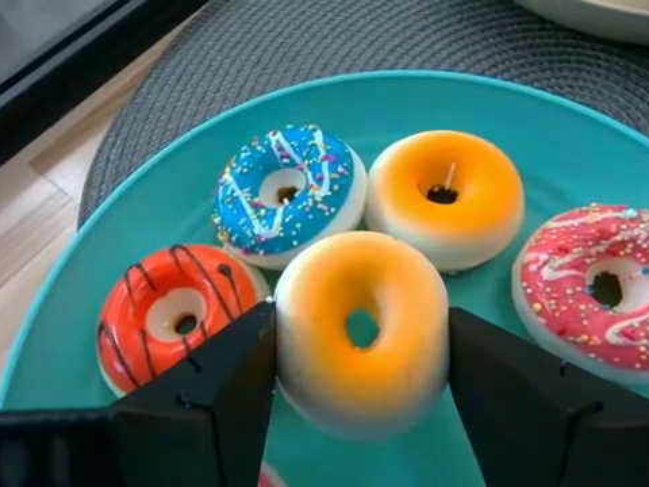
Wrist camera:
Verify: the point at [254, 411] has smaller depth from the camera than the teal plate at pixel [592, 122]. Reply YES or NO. YES
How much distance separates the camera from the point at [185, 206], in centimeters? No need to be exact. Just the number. 14
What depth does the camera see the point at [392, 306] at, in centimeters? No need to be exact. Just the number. 10
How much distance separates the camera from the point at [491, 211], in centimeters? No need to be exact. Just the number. 13
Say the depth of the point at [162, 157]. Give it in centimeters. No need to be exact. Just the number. 14
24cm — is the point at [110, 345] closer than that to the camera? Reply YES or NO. YES
